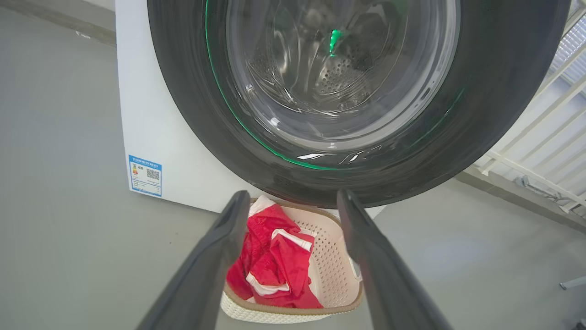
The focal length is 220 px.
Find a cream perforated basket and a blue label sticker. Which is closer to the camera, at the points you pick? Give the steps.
Cream perforated basket: pixel (336, 285), depth ≈ 53.0 cm
Blue label sticker: pixel (145, 170), depth ≈ 47.4 cm
Depths: 47.4 < 53.0
Closer: blue label sticker
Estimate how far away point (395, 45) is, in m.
0.345
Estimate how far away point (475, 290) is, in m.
0.854
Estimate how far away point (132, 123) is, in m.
0.405
